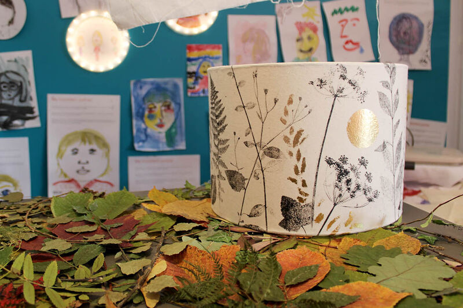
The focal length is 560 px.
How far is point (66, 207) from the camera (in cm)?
96.4
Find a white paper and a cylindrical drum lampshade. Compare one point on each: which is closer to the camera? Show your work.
White paper: pixel (83, 143), depth ≈ 160.6 cm
Cylindrical drum lampshade: pixel (308, 145), depth ≈ 84.7 cm
Depths: 84.7 < 160.6
Closer to the camera: cylindrical drum lampshade
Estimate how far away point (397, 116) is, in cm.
88.5
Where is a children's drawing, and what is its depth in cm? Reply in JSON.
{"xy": [158, 114], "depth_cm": 164.2}
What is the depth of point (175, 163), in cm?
166.9
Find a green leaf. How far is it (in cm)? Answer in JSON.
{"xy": [411, 273], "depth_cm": 75.4}
